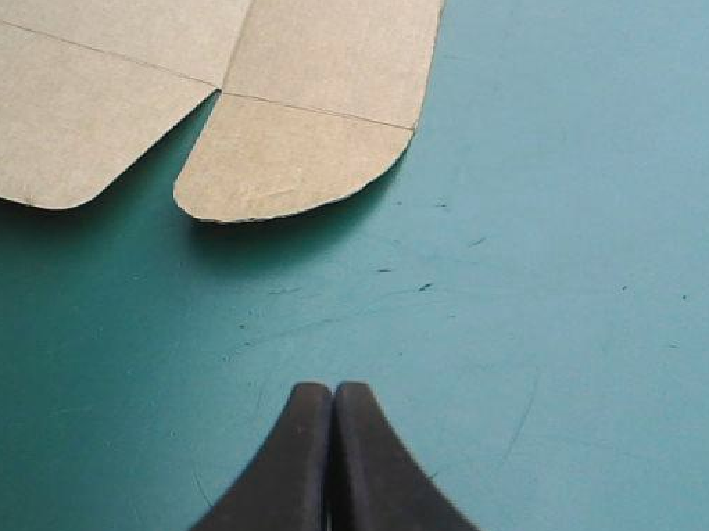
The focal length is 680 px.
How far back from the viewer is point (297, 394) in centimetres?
11.3

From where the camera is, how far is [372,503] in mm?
82

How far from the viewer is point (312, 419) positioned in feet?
0.34

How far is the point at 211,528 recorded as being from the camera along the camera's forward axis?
7.5cm

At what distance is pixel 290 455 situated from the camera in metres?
0.09

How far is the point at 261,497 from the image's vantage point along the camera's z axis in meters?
0.08

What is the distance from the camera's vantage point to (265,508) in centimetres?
8.0

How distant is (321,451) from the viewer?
0.312ft

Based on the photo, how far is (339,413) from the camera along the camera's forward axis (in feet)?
0.34
